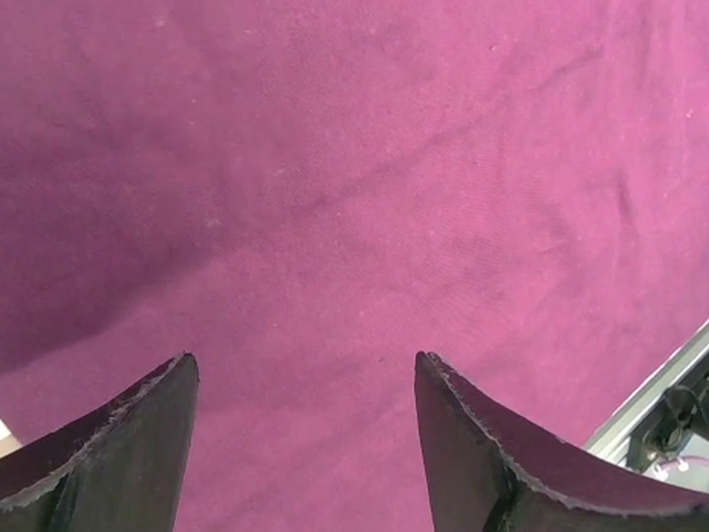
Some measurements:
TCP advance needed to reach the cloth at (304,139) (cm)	6.5
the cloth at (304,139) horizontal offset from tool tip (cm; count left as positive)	0.2
